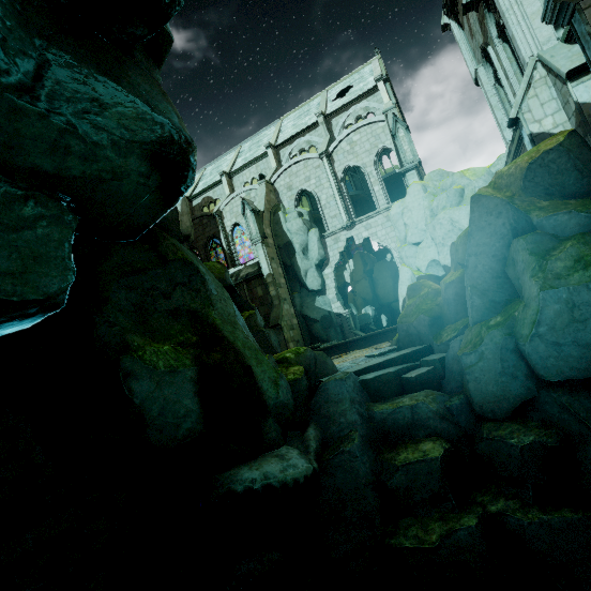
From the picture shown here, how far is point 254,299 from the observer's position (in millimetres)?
26983

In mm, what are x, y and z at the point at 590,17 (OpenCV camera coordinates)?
(5001, -4706, 5473)

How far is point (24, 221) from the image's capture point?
5.31 metres

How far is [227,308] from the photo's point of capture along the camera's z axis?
9077 millimetres

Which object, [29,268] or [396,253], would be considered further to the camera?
[396,253]

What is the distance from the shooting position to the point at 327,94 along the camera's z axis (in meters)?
35.5

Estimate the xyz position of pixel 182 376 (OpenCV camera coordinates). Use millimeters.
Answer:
(-2044, 1470, 6371)

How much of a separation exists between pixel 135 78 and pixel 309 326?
70.9ft

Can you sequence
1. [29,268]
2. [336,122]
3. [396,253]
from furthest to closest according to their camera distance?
[336,122]
[396,253]
[29,268]

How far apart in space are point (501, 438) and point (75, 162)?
9.49 m

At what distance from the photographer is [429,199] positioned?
61.7ft

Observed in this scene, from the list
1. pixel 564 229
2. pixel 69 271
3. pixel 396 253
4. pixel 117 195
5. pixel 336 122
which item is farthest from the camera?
pixel 336 122

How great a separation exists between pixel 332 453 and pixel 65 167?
300 inches

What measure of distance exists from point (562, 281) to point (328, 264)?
71.9 ft

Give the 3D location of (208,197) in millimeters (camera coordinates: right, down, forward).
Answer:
(-9646, -10891, 38308)

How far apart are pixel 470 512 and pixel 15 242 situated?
936cm

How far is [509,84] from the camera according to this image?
1372 centimetres

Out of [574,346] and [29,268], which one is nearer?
[29,268]

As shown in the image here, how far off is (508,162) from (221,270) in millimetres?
13260

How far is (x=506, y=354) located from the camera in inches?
290

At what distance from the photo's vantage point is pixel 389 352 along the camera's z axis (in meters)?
12.5

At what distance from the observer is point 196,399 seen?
6.40 metres
